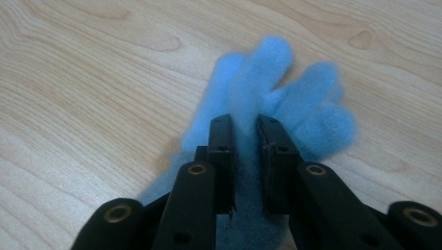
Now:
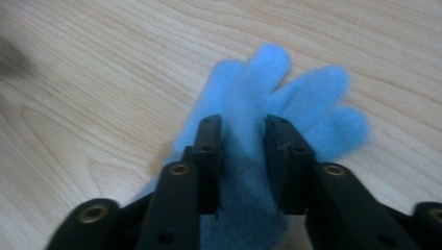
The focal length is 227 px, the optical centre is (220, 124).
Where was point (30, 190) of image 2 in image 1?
out of view
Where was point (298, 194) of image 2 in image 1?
on the gripper
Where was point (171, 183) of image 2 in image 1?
on the gripper
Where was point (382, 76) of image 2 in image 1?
[76, 189]
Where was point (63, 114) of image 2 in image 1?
out of view
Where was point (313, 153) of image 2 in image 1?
on the gripper
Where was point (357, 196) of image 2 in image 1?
on the gripper
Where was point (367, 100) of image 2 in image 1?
[47, 222]
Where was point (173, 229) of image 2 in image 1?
on the gripper
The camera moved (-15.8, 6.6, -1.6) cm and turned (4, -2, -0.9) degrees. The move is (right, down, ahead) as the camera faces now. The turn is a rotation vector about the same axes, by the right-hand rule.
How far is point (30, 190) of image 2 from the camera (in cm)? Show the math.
Match in image 1: out of view, so can't triangulate
Estimated depth ≈ 11.4 cm
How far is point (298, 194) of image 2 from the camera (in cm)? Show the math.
Match in image 1: it moves with the camera, so can't triangulate
Estimated depth ≈ 7.4 cm
